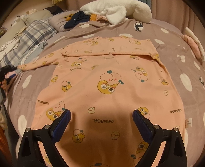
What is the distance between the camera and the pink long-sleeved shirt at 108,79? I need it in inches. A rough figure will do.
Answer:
I'd say 6 in.
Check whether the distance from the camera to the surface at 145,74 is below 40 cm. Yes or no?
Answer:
yes
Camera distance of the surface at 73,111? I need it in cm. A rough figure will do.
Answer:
Close to 13 cm.
